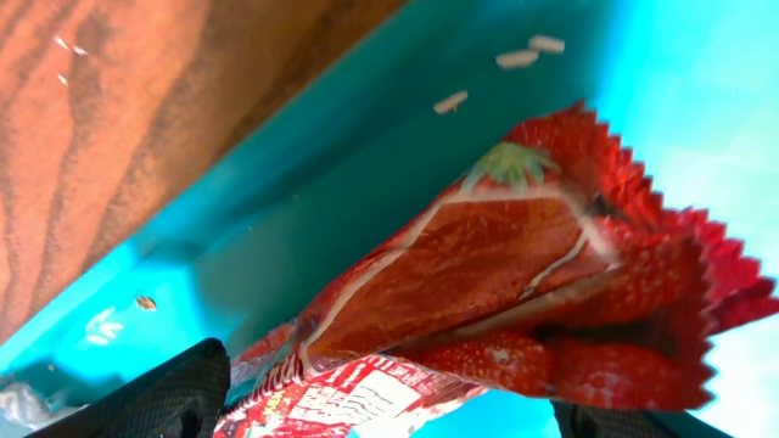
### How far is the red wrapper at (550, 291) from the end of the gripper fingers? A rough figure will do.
5 centimeters

